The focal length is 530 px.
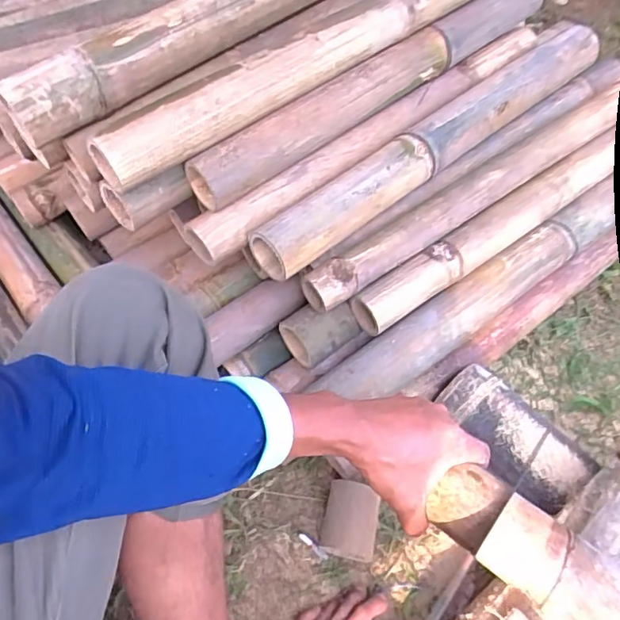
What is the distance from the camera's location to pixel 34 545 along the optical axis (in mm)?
346

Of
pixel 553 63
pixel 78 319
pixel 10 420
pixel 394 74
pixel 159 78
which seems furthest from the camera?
pixel 553 63

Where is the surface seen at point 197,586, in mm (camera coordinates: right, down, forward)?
(-92, 226, 437)

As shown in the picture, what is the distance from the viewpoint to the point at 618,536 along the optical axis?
460mm

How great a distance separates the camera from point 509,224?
683 millimetres

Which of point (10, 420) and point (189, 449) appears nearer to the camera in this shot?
point (10, 420)

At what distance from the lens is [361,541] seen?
0.567m

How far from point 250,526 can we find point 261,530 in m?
0.014

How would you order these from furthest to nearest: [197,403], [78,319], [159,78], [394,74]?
1. [394,74]
2. [159,78]
3. [78,319]
4. [197,403]

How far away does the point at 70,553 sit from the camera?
36.0cm

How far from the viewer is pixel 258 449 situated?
0.383 metres

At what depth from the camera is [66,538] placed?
35.9 cm

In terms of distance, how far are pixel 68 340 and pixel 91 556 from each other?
157mm

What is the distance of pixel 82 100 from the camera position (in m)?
0.537

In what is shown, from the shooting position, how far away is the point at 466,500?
440 mm

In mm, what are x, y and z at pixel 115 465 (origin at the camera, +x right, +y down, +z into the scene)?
(-123, 98, 336)

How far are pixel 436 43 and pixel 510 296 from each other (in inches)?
13.43

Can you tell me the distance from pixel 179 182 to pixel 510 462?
1.592ft

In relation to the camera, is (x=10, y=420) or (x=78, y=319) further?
(x=78, y=319)

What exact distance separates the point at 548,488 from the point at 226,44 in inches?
23.92

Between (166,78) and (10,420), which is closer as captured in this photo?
(10,420)

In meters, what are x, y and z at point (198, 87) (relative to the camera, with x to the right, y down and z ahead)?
(-0.118, -0.235, 0.564)

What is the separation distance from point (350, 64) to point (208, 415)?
18.57 inches
